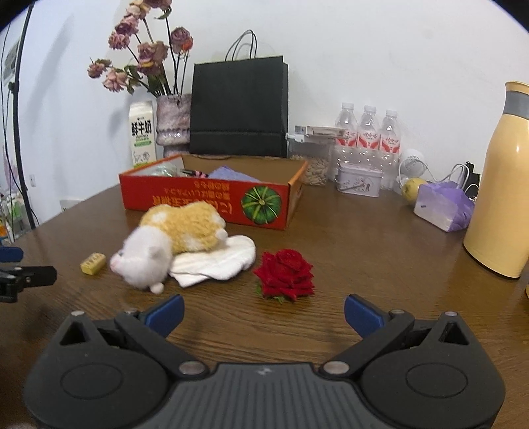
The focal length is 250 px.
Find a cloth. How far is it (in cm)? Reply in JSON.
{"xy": [215, 262], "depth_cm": 25.4}
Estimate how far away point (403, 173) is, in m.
0.569
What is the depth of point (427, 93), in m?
0.493
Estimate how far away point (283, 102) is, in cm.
51.9
